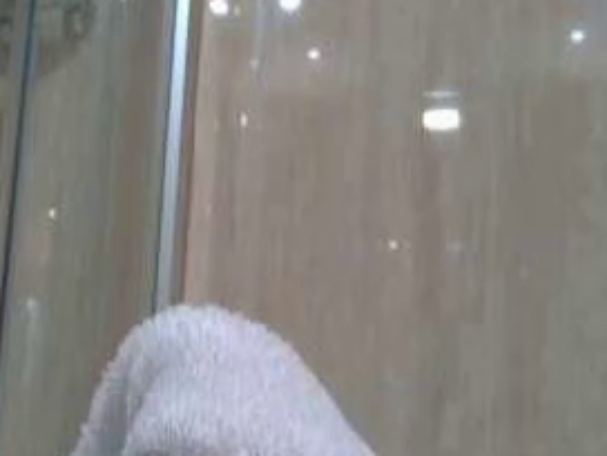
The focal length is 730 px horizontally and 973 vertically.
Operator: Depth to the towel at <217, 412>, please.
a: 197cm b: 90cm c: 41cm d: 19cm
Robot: d
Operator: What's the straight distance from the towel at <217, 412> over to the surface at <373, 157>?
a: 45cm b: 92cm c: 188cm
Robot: b
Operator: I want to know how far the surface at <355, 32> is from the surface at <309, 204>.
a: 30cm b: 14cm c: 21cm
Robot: c
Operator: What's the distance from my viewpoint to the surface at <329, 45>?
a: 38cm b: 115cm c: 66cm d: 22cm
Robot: b
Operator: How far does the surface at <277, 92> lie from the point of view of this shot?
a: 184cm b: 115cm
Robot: b
